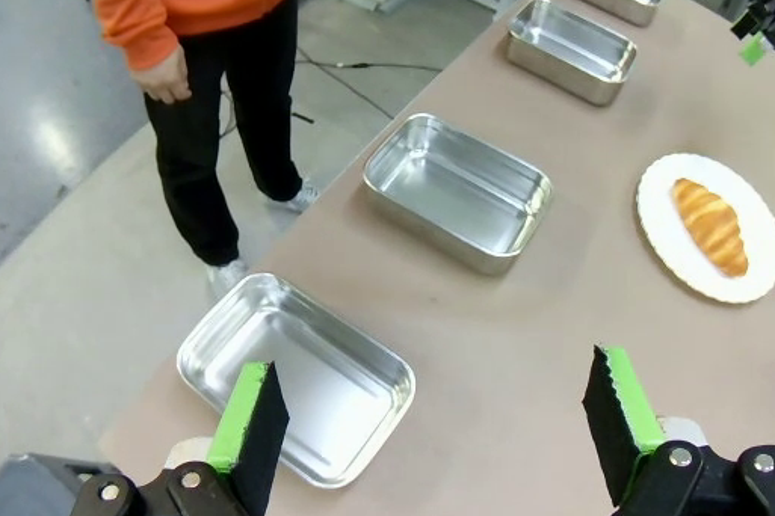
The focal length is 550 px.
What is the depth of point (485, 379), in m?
0.499
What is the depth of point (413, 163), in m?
0.626
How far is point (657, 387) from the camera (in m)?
0.502
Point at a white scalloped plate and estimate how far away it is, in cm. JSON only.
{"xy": [668, 234], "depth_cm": 59.7}
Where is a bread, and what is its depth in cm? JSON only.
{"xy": [707, 216], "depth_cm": 58.9}
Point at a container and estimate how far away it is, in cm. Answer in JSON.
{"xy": [463, 193], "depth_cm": 61.3}
